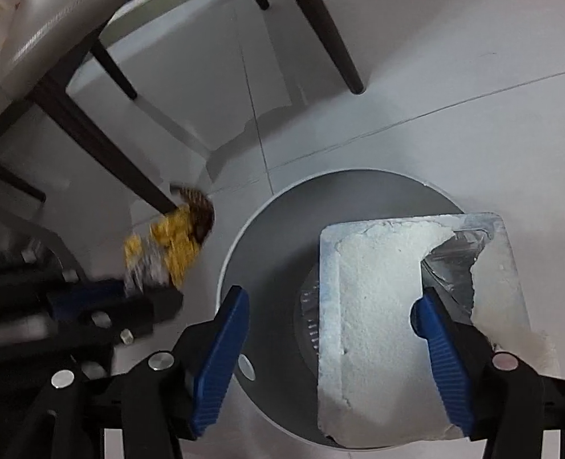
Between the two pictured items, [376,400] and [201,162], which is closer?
[376,400]

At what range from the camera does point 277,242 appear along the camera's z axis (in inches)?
13.59

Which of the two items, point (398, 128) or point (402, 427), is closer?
point (402, 427)

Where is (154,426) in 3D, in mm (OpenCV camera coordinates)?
(-27, 39, 59)

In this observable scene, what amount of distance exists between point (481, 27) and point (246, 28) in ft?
1.863

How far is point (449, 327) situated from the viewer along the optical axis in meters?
0.085

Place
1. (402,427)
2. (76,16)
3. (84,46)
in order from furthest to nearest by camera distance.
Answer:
(84,46) > (76,16) > (402,427)

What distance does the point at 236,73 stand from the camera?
733 mm

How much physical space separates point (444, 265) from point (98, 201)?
0.831 m

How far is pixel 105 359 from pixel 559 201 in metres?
0.614

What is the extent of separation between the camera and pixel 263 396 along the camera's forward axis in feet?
0.870

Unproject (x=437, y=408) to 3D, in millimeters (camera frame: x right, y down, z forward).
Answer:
(41, 51, 81)

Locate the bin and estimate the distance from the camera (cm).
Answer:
[276,239], 33.8 cm

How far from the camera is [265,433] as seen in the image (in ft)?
1.624

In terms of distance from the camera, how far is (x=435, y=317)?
9.1 cm

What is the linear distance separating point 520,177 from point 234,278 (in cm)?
48.0

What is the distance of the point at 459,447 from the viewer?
39.2cm

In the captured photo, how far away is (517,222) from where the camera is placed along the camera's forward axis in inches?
17.99
